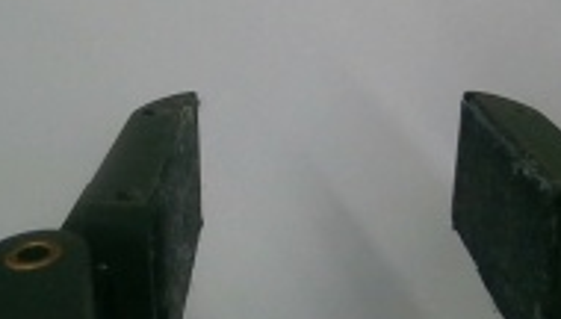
distance from camera to point x=532, y=113: 9.3 cm
closer one (point x=367, y=290, point x=166, y=255): Point x=166, y=255
camera depth of point x=101, y=107: 19.5 cm
